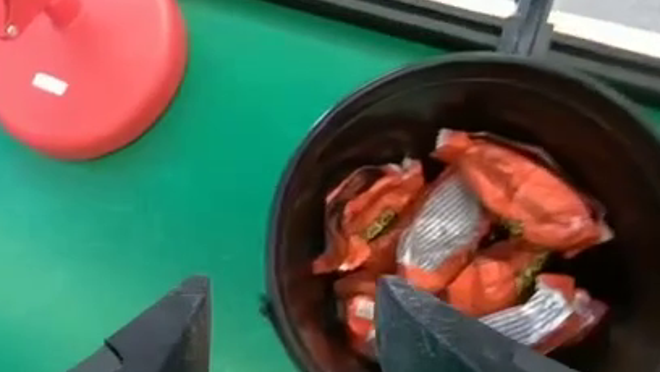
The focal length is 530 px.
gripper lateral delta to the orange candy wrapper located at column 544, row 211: right: 11 centimetres
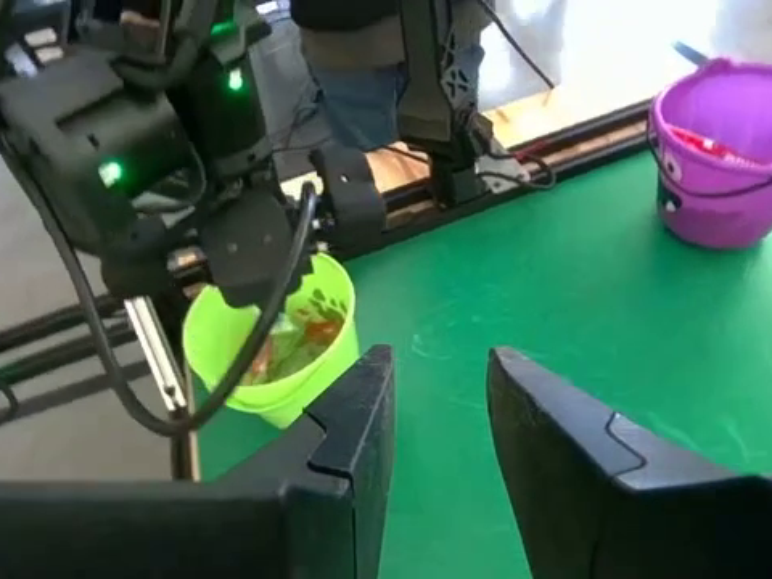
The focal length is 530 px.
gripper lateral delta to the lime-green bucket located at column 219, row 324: left: 18 centimetres
